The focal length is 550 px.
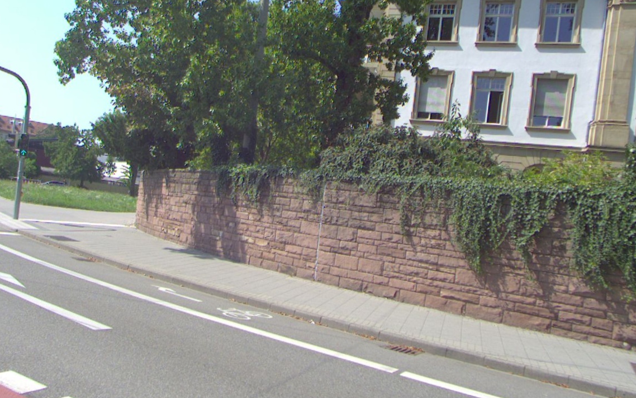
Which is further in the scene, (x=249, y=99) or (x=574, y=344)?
(x=249, y=99)

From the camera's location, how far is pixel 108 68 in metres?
19.9

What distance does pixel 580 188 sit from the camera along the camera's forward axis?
32.3ft

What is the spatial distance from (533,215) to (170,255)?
28.4 feet

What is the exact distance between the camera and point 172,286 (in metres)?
10.2

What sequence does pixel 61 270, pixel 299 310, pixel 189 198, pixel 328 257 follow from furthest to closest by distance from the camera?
pixel 189 198, pixel 328 257, pixel 61 270, pixel 299 310

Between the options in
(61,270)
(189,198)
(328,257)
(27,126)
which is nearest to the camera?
(61,270)

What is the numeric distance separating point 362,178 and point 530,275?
3835mm

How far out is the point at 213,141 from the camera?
57.2 feet

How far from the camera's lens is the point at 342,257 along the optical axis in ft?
40.4

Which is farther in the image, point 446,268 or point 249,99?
point 249,99

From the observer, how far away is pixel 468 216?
10.6 metres

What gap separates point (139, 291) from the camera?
899cm

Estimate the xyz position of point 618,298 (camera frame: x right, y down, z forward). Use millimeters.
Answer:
(4874, 1564, 9553)

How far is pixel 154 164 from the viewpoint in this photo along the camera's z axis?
804 inches

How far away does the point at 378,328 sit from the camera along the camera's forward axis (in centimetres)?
858

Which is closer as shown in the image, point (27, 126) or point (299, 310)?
point (299, 310)

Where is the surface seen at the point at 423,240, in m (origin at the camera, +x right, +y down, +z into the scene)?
(2.06, 0.81, 11.22)

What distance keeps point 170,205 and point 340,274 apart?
8102 mm

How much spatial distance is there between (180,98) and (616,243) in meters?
12.9

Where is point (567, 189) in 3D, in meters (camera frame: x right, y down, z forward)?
(4.21, -0.15, 9.91)

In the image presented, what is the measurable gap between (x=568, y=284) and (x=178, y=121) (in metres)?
14.8

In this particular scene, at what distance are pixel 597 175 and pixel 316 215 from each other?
5.70 m
